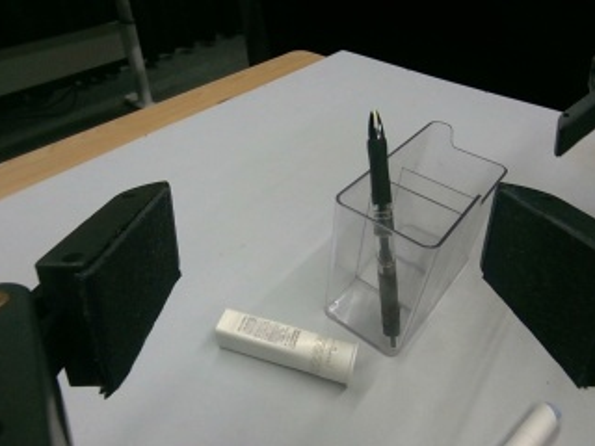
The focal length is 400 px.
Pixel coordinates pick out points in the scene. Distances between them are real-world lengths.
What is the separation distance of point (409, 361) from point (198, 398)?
13.4 centimetres

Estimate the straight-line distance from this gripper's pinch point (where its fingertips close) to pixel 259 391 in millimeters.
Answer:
164

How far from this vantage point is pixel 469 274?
0.317 m

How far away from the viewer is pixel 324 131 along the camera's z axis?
19.18 inches

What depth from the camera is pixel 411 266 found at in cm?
20.5

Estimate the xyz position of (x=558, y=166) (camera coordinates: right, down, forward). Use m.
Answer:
(0.286, -0.062, 0.437)

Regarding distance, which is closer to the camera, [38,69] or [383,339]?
[383,339]

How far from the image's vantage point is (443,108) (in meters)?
0.537

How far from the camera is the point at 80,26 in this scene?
1.656m

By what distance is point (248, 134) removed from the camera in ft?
1.561

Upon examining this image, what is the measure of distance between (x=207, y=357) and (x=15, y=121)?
2.019 m

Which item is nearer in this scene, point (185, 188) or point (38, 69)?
point (185, 188)

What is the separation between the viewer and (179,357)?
257 millimetres

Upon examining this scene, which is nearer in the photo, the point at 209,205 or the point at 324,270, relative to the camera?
the point at 324,270

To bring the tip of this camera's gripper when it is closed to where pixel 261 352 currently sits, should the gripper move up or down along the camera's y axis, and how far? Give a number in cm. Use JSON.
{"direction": "down", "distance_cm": 7.3}

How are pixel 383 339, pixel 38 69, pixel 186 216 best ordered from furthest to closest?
pixel 38 69 → pixel 186 216 → pixel 383 339

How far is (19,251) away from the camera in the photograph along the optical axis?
0.325m

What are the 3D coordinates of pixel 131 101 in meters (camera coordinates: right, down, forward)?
(-0.798, -0.585, 1.927)

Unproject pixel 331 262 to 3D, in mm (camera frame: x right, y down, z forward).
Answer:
(21, 25, 247)

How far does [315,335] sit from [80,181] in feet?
0.966

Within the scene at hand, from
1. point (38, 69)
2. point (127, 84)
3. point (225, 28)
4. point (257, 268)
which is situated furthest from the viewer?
point (225, 28)

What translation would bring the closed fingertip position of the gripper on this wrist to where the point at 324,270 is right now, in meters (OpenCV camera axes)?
(0.010, 0.031, 0.204)

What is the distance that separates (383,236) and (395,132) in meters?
0.313

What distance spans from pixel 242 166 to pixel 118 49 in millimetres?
1630

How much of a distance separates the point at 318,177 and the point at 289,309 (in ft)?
0.555

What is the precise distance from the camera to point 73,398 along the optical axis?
0.235m

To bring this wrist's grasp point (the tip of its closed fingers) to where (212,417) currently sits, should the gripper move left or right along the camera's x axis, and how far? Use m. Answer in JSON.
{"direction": "left", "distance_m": 0.060}
